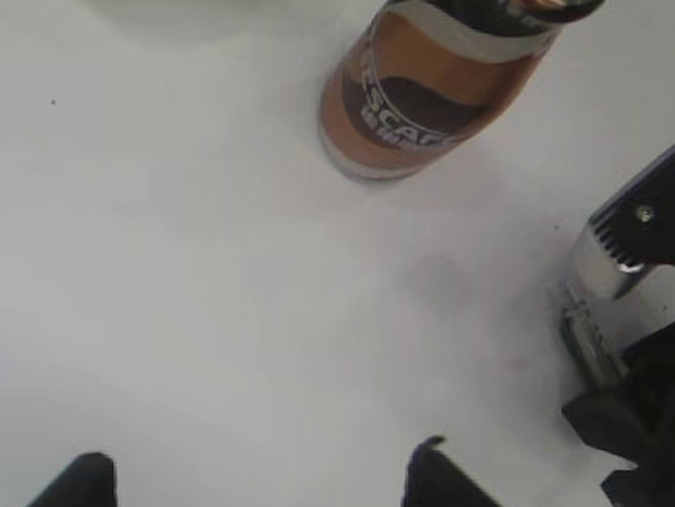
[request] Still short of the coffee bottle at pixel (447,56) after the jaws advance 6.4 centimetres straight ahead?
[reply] yep
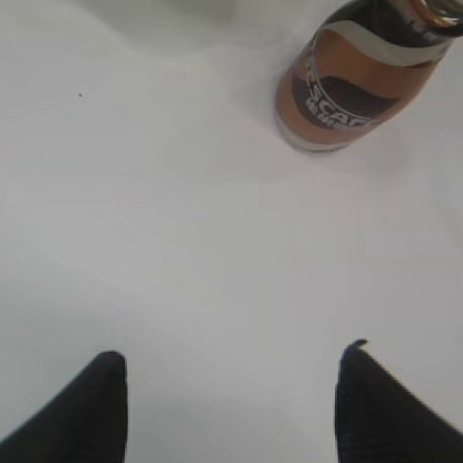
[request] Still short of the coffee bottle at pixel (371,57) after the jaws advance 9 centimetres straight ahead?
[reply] yep
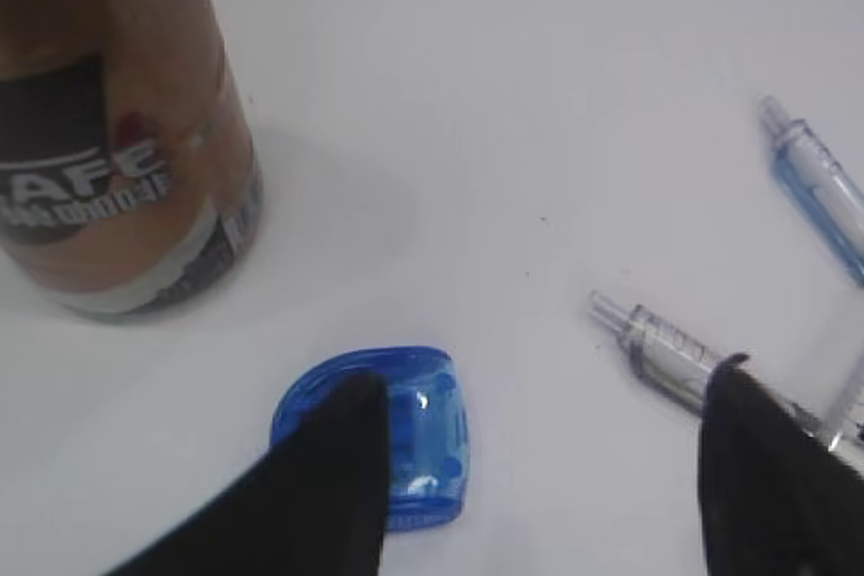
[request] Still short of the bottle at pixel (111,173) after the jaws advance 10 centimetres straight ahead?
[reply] nope
